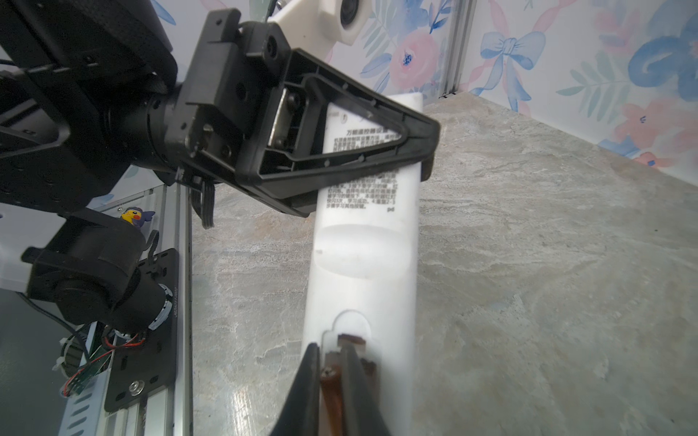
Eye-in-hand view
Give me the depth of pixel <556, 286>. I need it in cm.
28.2 centimeters
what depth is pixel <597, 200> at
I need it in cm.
35.2 centimeters
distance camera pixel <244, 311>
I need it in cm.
31.8 centimeters
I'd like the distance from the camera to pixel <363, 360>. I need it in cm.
9.5 centimeters
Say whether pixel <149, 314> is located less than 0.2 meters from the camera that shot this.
no
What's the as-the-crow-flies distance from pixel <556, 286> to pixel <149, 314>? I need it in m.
0.485 meters
